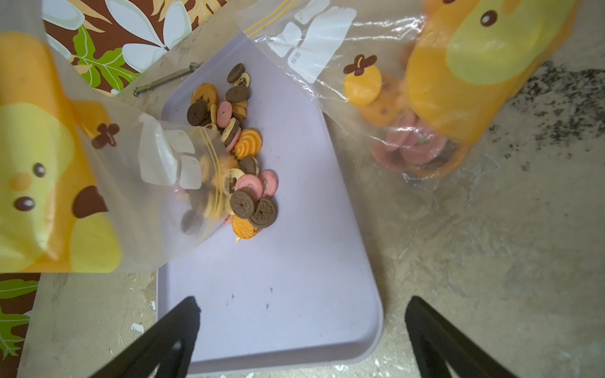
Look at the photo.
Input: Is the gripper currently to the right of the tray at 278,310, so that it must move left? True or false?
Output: true
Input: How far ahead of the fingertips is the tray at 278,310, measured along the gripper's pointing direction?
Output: 2.6 inches
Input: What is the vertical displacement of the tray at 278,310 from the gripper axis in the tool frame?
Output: down by 3.8 inches
